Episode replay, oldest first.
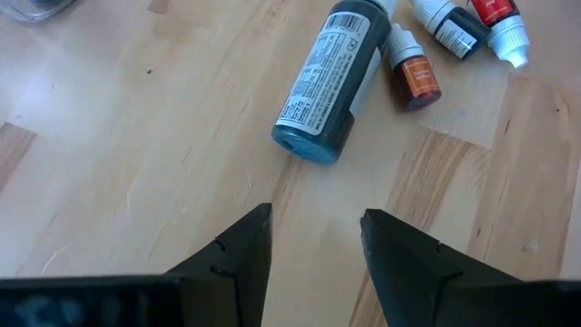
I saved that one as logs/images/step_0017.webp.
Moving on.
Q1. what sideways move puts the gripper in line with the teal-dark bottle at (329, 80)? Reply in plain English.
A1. Something like 7 millimetres right.

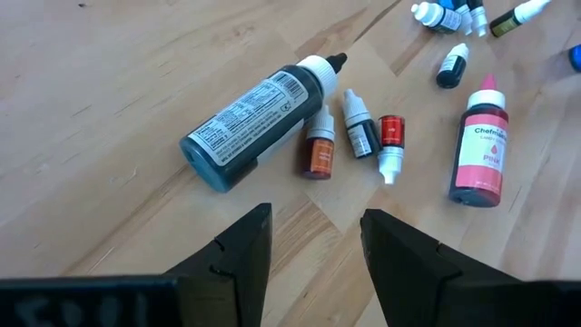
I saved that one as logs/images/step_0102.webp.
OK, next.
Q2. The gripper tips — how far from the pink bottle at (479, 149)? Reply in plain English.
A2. Estimated at 190 millimetres.

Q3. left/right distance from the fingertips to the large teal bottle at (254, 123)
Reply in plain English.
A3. Just about 30 millimetres left.

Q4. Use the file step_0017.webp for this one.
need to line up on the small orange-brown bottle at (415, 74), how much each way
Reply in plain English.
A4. Approximately 56 millimetres right and 49 millimetres up.

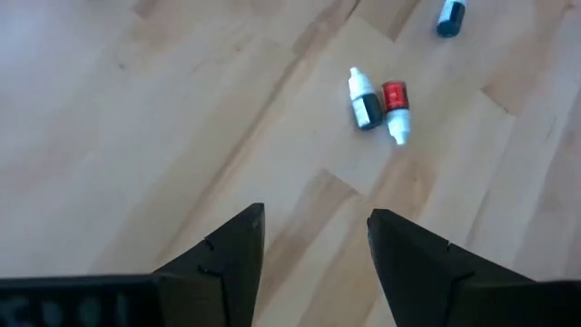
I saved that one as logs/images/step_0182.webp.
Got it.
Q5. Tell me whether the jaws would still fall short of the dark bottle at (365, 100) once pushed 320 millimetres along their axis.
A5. No.

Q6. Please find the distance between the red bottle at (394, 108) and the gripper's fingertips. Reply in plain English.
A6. The red bottle at (394, 108) is 157 millimetres away.

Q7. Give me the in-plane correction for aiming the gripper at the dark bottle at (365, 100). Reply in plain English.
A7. Translate 46 millimetres right and 27 millimetres up.

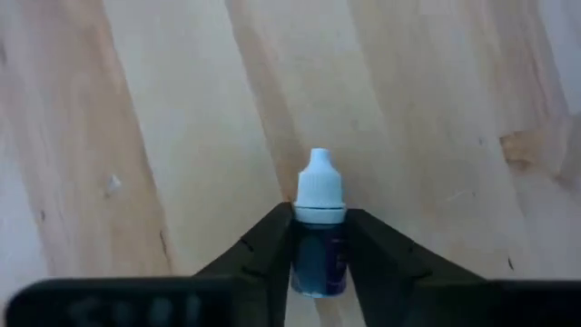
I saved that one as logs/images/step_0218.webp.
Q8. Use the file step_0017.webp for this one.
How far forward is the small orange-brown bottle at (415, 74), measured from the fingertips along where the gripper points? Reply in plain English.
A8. 70 millimetres more.

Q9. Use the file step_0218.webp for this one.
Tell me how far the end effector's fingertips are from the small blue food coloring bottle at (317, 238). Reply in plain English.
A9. My estimate: 15 millimetres.

